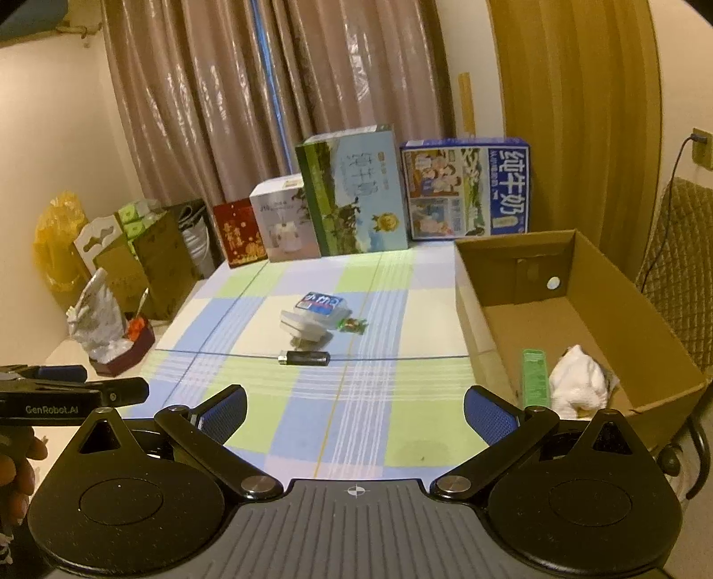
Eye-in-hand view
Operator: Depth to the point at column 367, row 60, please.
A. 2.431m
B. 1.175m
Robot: B. 1.175m
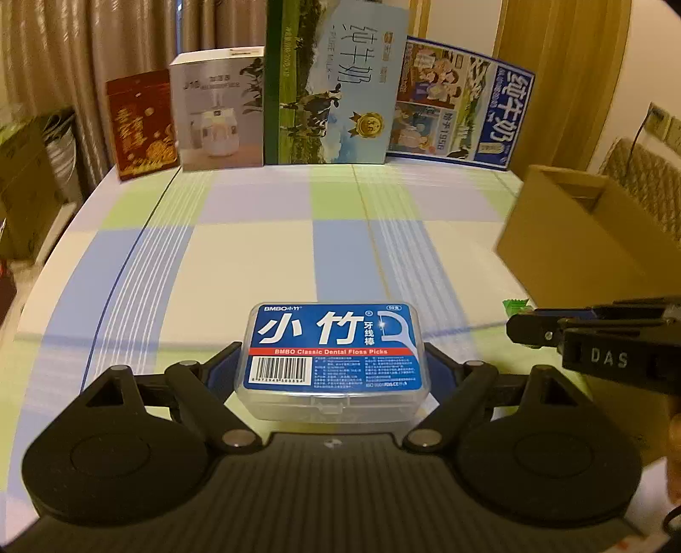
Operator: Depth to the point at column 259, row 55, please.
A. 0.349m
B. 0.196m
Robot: A. 0.349m
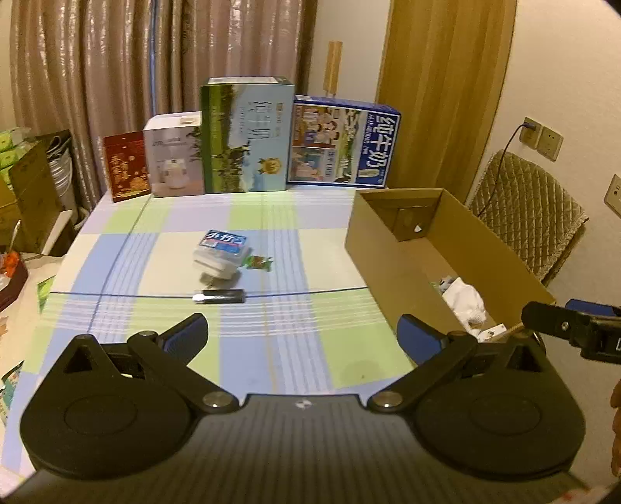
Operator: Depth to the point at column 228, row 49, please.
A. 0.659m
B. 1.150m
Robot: B. 1.150m
